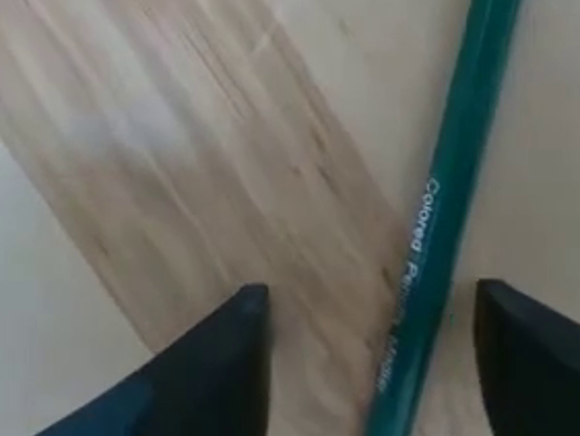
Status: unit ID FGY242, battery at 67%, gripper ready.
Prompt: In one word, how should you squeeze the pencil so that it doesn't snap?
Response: Gently

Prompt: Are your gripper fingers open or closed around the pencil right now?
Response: Open, not touching it

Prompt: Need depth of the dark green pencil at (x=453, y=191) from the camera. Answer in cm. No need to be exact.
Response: 9 centimetres.

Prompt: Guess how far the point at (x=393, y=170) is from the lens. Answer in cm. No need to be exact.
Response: 9 centimetres.

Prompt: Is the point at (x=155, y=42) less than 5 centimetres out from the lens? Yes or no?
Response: No.

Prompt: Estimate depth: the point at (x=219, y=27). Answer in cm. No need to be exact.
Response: 9 centimetres.

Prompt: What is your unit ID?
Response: My unit ID is FGY242.

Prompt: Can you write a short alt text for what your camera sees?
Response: A dark teal-green colored pencil lies on a wood-grain surface between two dark gripper fingers.

